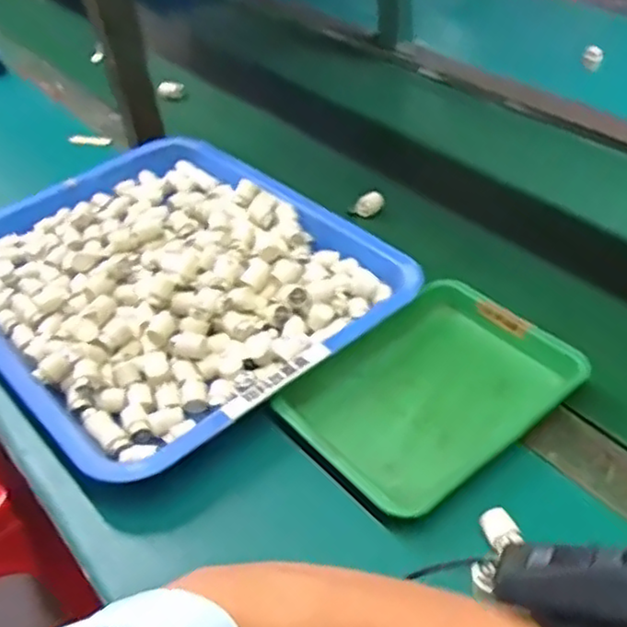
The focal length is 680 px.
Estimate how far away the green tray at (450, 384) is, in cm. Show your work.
Edge pixels: (333, 469), (519, 317)
True span ≈ 19.5 cm
Span in the image = √((519 − 333)² + (469 − 317)²) = 240 px
Distance from the camera = focal length × true span ÷ span in the image = 680 × 19.5 ÷ 240 = 55.2 cm
